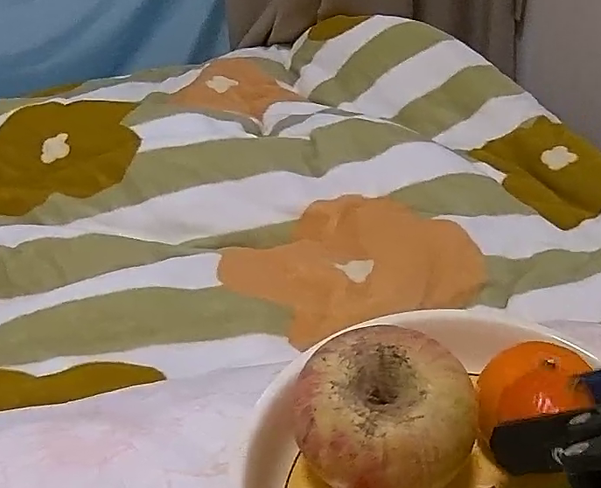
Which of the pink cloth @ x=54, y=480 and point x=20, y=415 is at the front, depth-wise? The pink cloth @ x=54, y=480.
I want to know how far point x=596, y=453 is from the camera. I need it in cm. 13.3 centimetres.
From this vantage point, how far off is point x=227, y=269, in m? 0.689 metres.
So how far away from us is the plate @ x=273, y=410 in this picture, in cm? 26.6 centimetres.
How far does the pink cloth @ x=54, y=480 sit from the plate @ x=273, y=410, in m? 0.111 metres.
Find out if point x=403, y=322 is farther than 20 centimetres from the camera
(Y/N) Y.
